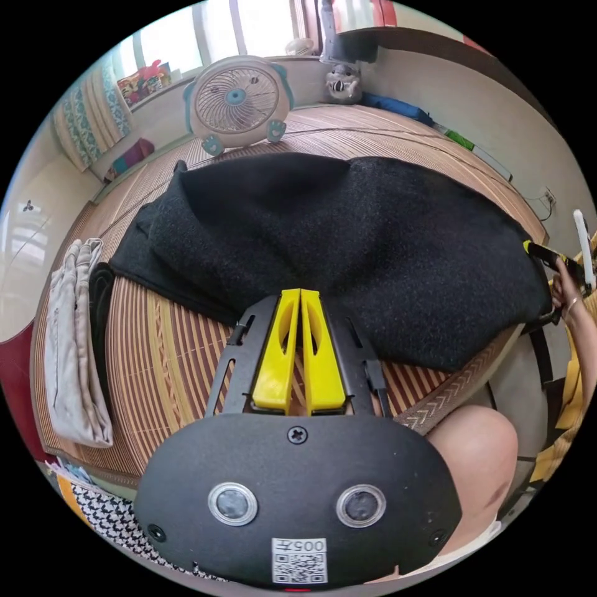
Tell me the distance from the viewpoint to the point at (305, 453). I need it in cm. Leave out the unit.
4.2
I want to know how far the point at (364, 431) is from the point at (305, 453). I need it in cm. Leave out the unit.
2.0
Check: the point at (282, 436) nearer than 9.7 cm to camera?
Yes
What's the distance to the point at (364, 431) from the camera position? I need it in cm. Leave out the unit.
4.6
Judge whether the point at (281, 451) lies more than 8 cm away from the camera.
No
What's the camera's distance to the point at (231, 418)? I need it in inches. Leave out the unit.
1.9
